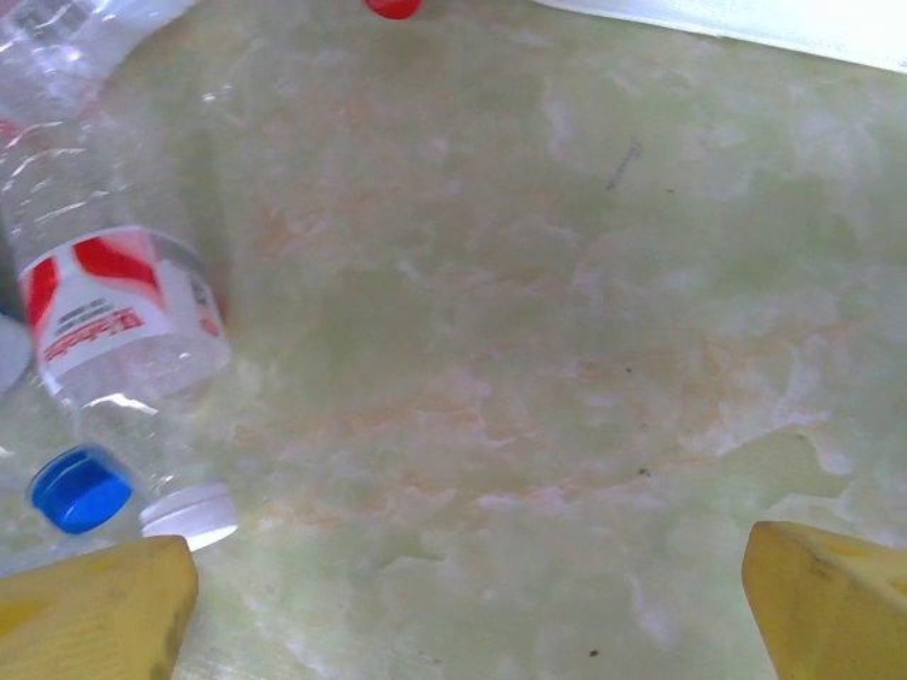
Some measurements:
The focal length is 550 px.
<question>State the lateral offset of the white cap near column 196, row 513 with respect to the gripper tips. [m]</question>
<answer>0.097 meters to the left</answer>
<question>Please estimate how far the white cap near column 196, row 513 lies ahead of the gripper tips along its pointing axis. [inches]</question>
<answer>3.4 inches</answer>
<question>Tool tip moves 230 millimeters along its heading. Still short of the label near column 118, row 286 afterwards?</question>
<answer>no</answer>
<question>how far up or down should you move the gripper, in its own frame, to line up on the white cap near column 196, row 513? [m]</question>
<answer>0.068 meters down</answer>
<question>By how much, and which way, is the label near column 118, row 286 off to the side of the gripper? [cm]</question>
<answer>12.7 centimeters to the left</answer>
